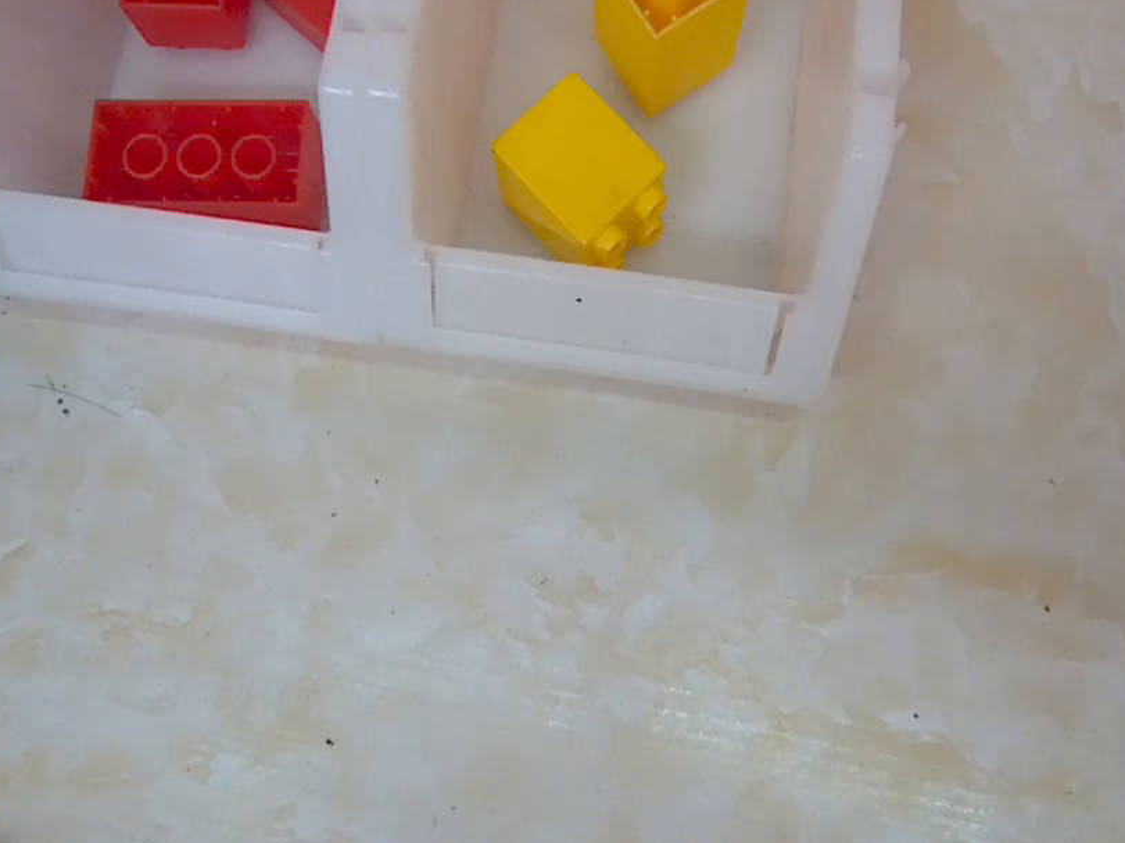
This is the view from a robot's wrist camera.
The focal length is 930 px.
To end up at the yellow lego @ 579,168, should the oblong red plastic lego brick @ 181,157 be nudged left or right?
Right

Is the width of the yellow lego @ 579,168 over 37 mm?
Yes

